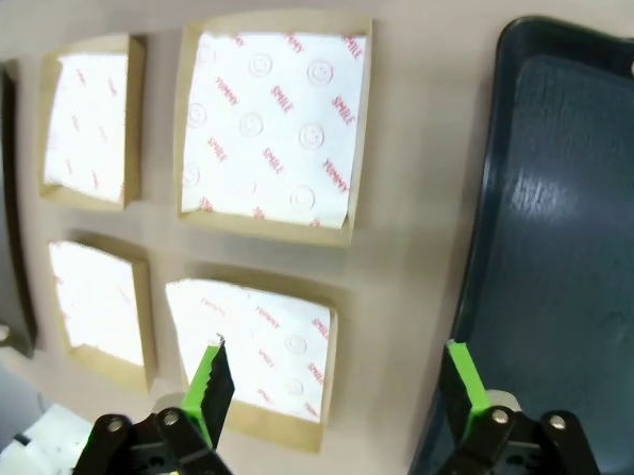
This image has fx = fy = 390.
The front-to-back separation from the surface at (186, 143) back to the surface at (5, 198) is 6.8 cm.
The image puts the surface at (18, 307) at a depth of 38.1 cm.
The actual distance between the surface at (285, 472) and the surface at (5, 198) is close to 44.5 cm.
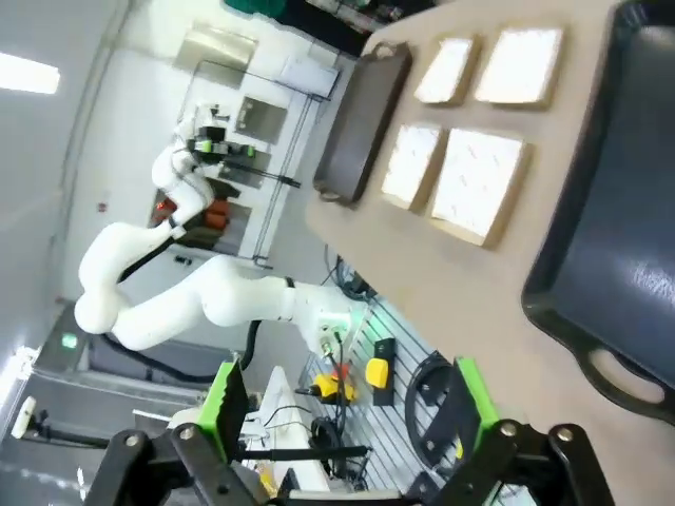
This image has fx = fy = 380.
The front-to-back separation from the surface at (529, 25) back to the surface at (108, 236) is 35.6 cm.
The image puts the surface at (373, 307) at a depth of 93.1 cm.
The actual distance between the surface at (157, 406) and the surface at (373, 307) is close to 331.7 cm.
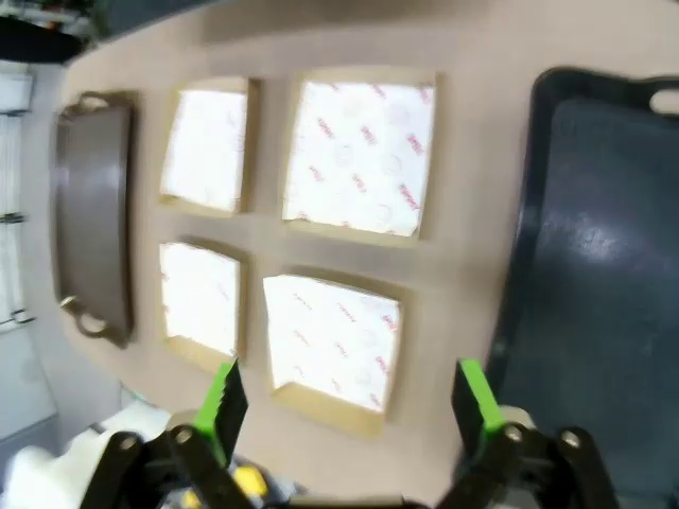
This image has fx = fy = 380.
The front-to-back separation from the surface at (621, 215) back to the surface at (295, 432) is 18.6 cm.
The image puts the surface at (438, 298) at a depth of 32.4 cm.
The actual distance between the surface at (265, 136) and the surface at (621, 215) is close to 33.6 cm.
